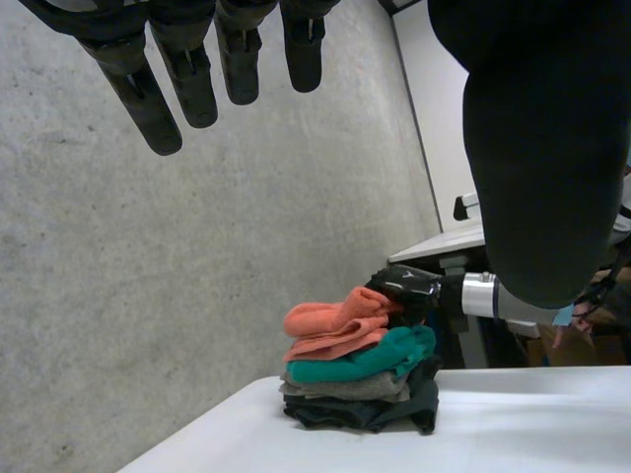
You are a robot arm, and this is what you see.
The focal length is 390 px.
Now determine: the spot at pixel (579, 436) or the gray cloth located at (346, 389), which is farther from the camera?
gray cloth located at (346, 389)

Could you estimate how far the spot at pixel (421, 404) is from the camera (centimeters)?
53.5

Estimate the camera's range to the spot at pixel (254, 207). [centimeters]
106.6

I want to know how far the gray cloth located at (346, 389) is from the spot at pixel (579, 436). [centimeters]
28.8

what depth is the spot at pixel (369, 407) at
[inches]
21.8

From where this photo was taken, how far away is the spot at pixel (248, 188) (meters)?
1.060

